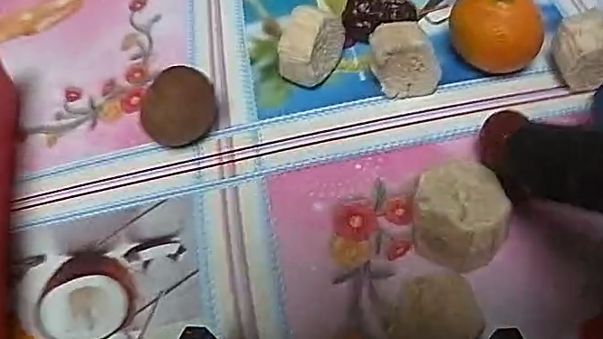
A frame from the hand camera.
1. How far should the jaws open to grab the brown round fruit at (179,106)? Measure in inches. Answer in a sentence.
That'd be about 1.0in.
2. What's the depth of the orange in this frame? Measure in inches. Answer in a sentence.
The depth is 6.6in.
